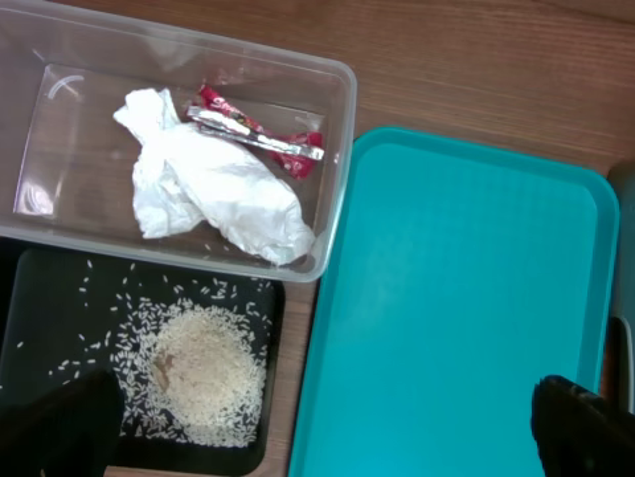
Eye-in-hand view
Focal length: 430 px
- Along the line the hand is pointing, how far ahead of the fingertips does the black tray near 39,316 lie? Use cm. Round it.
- Roughly 26 cm ahead of the tips.
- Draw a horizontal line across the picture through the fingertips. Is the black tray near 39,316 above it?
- Yes.
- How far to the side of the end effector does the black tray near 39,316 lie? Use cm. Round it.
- Just about 28 cm left.
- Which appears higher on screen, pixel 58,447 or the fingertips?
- In the picture, the fingertips appear higher than pixel 58,447.
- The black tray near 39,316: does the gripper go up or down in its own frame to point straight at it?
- You'd move down.
